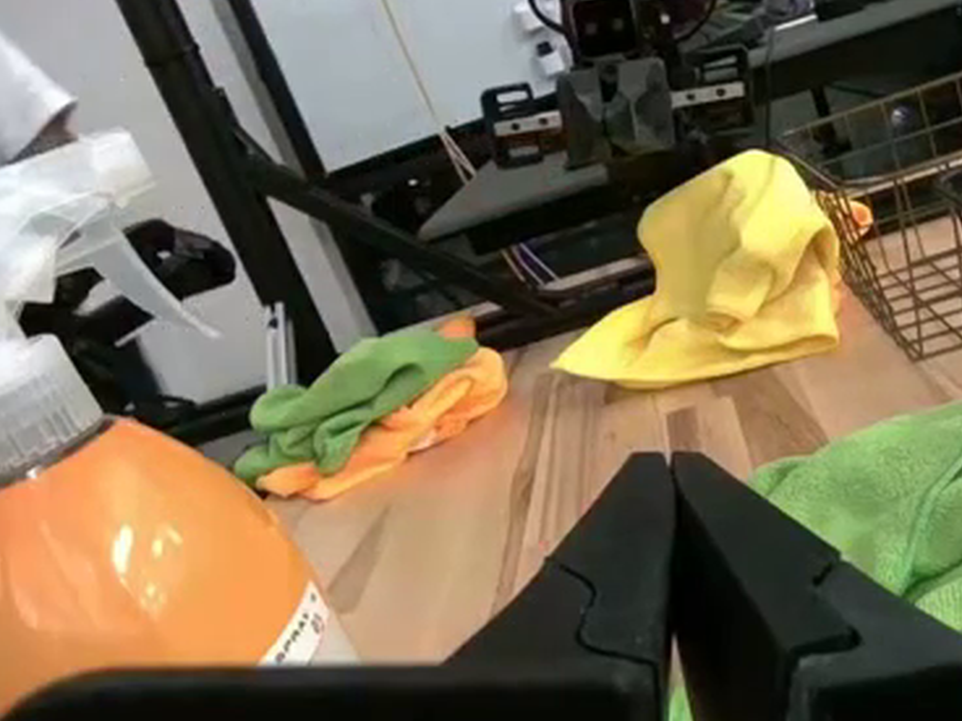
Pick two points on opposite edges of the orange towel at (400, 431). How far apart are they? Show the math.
Actual size ≈ 18.6 cm
Opposite edges: (289, 496), (504, 372)
Size in the image = √((504 - 289)² + (496 - 372)²) = 248 px
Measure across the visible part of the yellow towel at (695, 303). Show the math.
Actual size ≈ 13.5 cm
Opposite edges: (668, 193), (713, 373)
Size in the image = √((713 - 668)² + (373 - 193)²) = 186 px
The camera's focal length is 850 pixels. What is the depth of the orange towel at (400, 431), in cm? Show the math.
Depth = focal length × actual size / size in the image = 850 × 18.6 / 248 = 63.8 cm
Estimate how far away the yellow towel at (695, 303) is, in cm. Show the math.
Depth = focal length × actual size / size in the image = 850 × 13.5 / 186 = 61.7 cm
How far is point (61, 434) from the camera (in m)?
0.194
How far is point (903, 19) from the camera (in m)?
1.043
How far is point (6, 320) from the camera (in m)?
0.190
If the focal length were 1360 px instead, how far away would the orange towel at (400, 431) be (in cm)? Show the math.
Depth = focal length × actual size / size in the image = 1360 × 18.6 / 248 = 102.0 cm
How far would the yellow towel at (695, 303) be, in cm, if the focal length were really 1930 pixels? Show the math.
Depth = focal length × actual size / size in the image = 1930 × 13.5 / 186 = 140.1 cm
